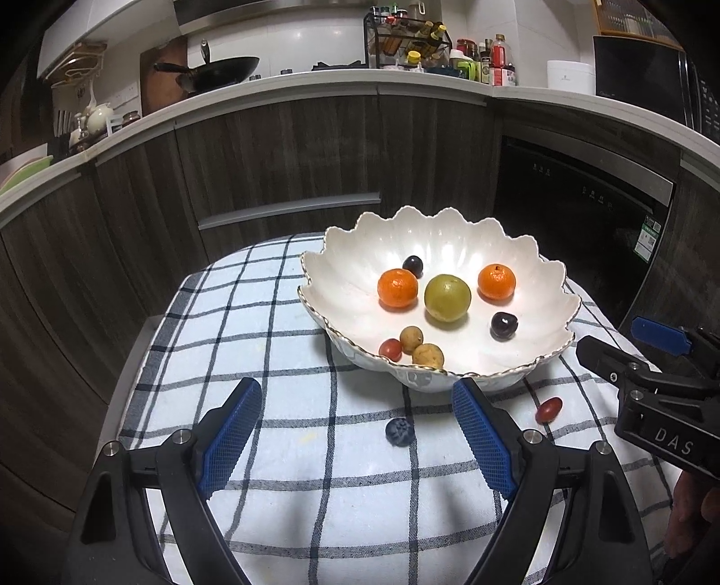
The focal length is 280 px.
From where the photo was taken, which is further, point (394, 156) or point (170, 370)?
point (394, 156)

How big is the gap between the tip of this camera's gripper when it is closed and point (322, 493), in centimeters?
10.0

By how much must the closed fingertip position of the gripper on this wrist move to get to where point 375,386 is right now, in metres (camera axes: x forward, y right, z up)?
(0.099, 0.016, -0.034)

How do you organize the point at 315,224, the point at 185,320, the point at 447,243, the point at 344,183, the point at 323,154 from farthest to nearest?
1. the point at 315,224
2. the point at 344,183
3. the point at 323,154
4. the point at 447,243
5. the point at 185,320

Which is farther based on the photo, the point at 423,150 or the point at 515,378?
the point at 423,150

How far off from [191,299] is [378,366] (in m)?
0.279

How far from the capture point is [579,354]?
0.121 metres

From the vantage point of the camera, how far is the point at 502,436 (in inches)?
2.78

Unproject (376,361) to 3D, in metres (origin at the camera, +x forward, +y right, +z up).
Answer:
(0.181, 0.013, -0.037)

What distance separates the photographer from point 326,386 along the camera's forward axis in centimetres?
23.1

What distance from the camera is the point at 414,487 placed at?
158 millimetres

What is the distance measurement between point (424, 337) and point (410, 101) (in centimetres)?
71.1

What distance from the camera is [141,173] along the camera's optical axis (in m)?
0.582

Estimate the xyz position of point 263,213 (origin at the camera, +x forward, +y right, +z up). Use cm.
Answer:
(76.6, -28.0, 27.7)

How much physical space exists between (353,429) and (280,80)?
764 mm

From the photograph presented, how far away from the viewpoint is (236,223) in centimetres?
76.9

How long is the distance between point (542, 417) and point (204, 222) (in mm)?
917

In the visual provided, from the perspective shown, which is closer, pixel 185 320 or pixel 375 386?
pixel 375 386

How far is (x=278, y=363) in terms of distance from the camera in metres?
0.250

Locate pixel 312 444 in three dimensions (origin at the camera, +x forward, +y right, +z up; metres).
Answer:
(0.189, -0.033, -0.104)

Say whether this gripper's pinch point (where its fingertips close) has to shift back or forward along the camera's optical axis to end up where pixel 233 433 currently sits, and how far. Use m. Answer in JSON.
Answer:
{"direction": "back", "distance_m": 0.051}

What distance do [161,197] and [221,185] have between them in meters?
0.211

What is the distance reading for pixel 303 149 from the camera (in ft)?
2.204

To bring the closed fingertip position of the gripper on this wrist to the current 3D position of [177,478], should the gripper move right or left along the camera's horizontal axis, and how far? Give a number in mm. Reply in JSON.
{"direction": "left", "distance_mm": 47}

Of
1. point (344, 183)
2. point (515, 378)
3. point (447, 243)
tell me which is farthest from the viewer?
point (344, 183)

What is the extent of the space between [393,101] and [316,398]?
0.768m

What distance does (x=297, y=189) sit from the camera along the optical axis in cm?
74.7
